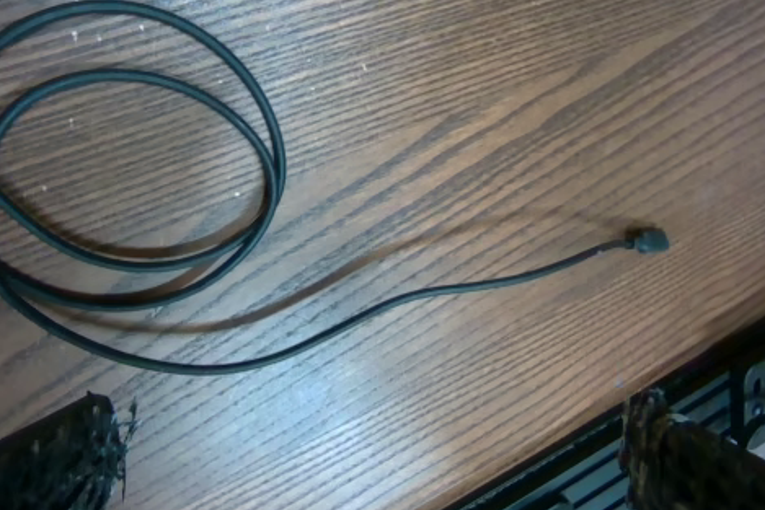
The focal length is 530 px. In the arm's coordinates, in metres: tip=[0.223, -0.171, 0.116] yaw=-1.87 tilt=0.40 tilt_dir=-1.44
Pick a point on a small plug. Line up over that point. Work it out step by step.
Small plug: at (648, 238)
Going straight down, the gripper lands at: (263, 238)
Error right in the picture ≈ 0.199 m
Error up in the picture ≈ -0.019 m
Picture right, in the arm's axes = (cos(yaw), sin(yaw)) = (cos(-1.87), sin(-1.87)) = (-0.295, -0.956)
Picture up, in the arm's axes = (-sin(yaw), cos(yaw)) = (0.956, -0.295)
Move = error right × picture right + error up × picture up = 0.199 × (-0.295, -0.956) + (-0.019) × (0.956, -0.295) = (-0.077, -0.185) m
Target = tip + move = (0.223, -0.171) + (-0.077, -0.185) = (0.146, -0.356) m
Length of the move = √((-0.077)² + (-0.185)²) = 0.200 m
Already lined up (within 0.02 m)? 0.200 ≥ 0.02, so no
